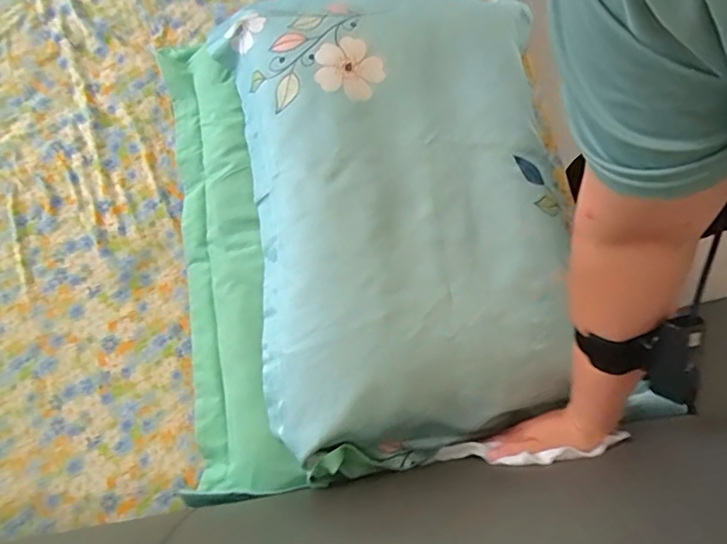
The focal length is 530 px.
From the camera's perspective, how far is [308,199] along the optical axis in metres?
0.582

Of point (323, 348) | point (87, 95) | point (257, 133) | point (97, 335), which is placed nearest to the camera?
point (323, 348)

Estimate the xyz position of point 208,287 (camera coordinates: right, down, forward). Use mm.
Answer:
(-208, 22, 719)

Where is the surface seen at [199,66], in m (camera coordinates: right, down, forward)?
(-0.232, -0.292, 0.765)

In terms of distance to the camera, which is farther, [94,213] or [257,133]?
[94,213]

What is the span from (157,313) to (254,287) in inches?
7.27

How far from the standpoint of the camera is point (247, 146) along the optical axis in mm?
689

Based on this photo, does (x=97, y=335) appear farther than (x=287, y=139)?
Yes

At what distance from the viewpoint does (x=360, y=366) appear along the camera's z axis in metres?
0.542

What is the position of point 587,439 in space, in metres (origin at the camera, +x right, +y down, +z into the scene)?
(0.221, 0.166, 0.510)

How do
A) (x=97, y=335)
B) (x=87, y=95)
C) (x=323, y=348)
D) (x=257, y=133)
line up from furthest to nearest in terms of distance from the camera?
(x=87, y=95), (x=97, y=335), (x=257, y=133), (x=323, y=348)

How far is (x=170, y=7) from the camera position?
868 millimetres

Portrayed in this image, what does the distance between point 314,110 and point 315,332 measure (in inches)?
10.01

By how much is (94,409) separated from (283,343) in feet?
1.074

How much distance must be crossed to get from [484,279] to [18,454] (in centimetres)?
64.4

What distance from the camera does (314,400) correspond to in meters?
0.545

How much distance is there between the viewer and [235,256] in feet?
2.230

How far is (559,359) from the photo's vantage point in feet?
1.863

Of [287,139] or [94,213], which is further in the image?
[94,213]

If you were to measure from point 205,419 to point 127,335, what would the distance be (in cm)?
17.2

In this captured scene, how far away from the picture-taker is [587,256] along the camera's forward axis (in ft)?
1.296

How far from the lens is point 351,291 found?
55.4 cm

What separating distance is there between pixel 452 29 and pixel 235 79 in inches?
11.51
